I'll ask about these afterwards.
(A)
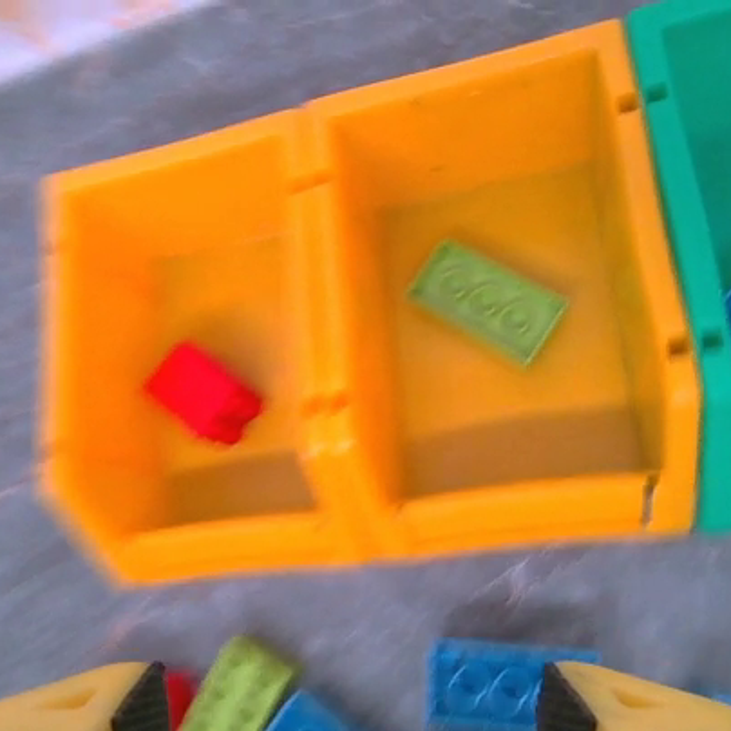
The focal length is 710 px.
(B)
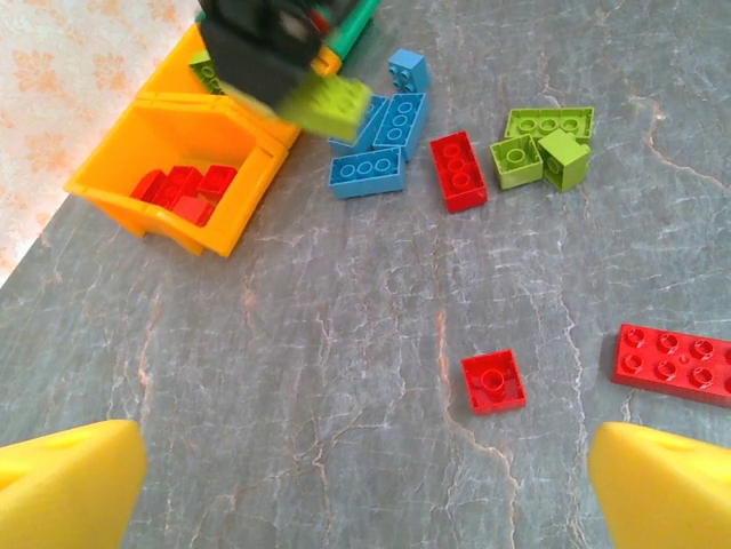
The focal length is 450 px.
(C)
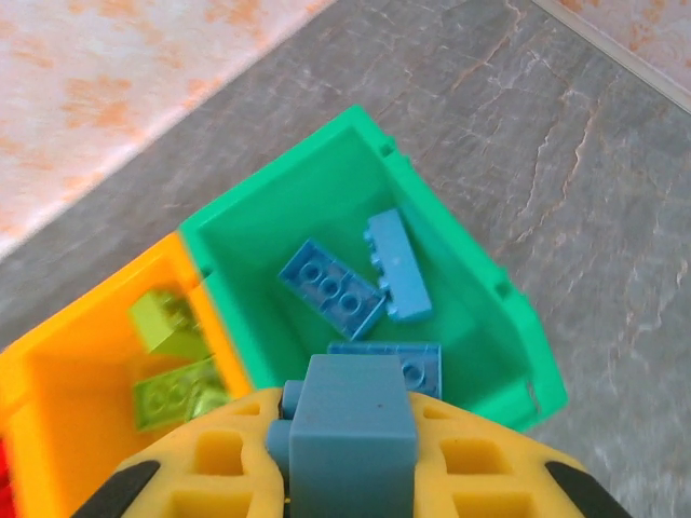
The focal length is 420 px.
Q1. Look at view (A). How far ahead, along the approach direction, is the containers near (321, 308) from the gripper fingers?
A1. About 0.184 meters

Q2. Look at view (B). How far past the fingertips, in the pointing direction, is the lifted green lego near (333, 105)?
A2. About 0.218 meters

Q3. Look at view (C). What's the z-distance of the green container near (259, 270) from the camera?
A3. About 0.286 meters

